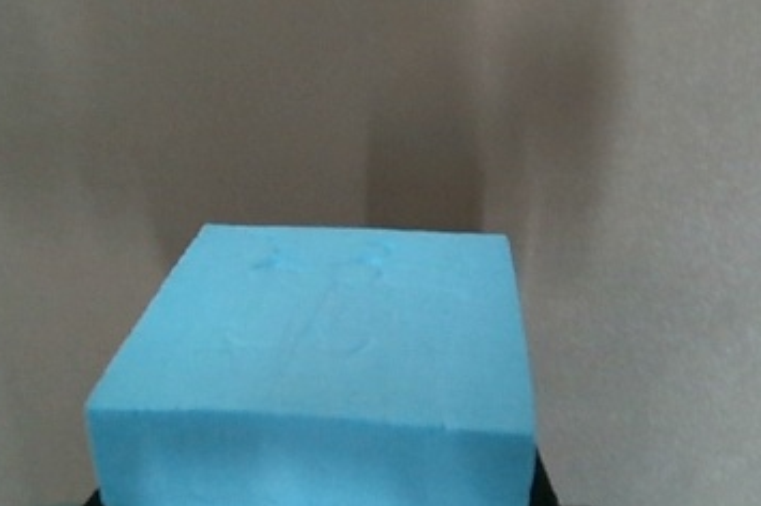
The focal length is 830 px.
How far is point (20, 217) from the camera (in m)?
0.20
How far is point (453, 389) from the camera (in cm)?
11.4
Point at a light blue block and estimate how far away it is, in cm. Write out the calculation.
Location: (314, 425)
Opposite edges: (95, 454), (532, 454)
Span in pixels = 532 - 95 = 437 px
True span: about 5.9 cm
Distance = focal length * true span / span in pixels = 830 * 5.9 / 437 = 11.2 cm
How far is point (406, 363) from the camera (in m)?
0.12
